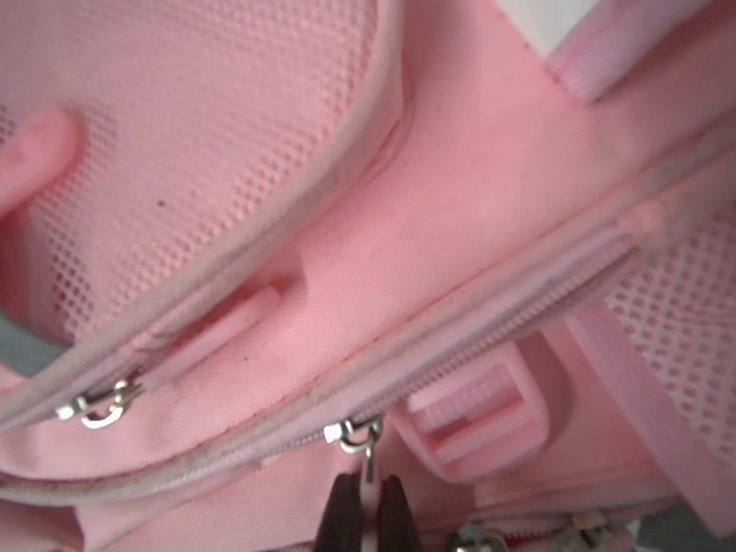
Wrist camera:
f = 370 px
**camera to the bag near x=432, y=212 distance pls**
That's 66 mm.

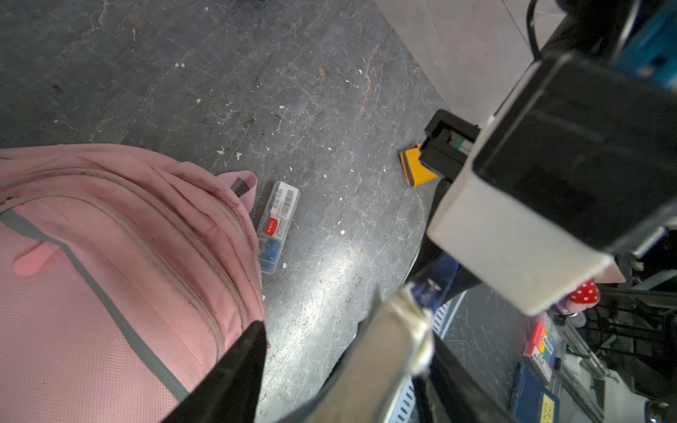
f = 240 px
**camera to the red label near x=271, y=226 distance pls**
That's 339 mm.

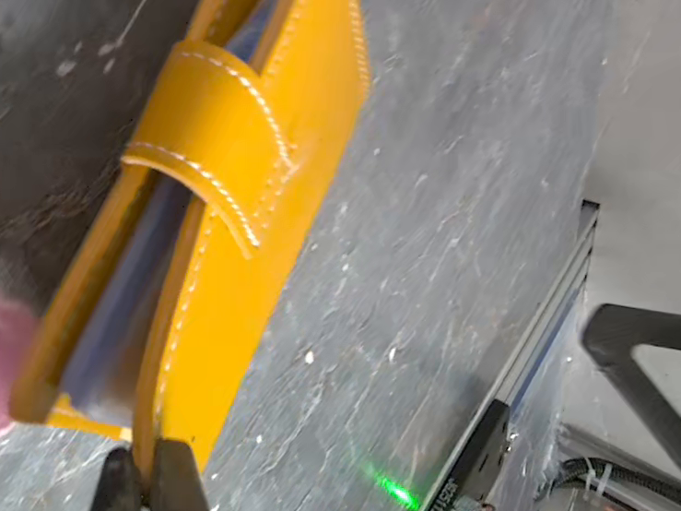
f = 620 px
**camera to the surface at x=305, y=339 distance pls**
That's 234 mm.

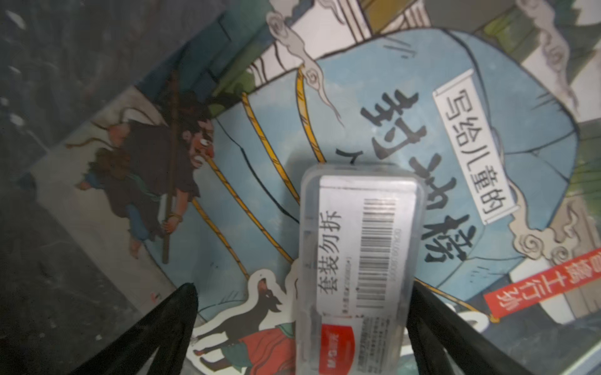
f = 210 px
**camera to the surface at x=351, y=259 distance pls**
That's 74 mm.

